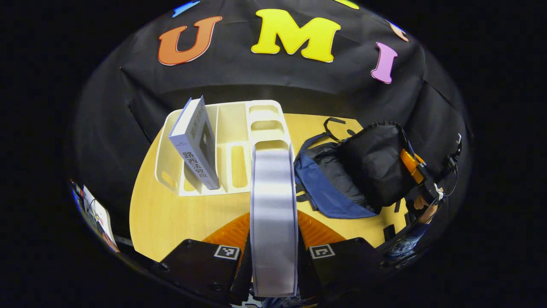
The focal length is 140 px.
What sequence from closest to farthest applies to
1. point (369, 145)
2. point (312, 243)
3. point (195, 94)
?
point (312, 243) < point (369, 145) < point (195, 94)

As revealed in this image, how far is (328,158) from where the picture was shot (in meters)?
0.458

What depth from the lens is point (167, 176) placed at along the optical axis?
359mm

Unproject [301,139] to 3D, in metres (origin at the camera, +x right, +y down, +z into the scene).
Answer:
(0.119, -0.079, 0.560)

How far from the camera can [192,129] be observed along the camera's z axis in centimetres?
21.5

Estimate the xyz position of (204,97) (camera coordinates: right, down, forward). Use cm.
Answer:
(-31.6, -30.4, 51.0)

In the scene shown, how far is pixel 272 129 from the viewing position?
14.39 inches

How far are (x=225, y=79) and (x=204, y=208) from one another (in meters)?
0.551

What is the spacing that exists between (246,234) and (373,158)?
377mm

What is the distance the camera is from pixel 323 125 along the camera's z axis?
647 millimetres

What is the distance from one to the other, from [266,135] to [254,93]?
32.6 cm

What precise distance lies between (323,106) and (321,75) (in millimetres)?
197

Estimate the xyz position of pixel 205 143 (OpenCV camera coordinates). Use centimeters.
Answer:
(-15.9, -3.4, 28.9)

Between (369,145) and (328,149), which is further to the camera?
(328,149)

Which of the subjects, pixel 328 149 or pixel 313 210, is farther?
pixel 328 149

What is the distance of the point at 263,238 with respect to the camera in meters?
0.089

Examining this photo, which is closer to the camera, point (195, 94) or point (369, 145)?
point (369, 145)

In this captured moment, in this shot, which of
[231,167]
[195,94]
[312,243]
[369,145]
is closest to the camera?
[312,243]

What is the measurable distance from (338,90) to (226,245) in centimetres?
71.0

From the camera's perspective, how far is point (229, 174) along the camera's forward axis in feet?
1.343

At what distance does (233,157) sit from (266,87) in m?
0.362

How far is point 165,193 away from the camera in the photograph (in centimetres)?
32.3

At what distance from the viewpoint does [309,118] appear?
0.664 meters
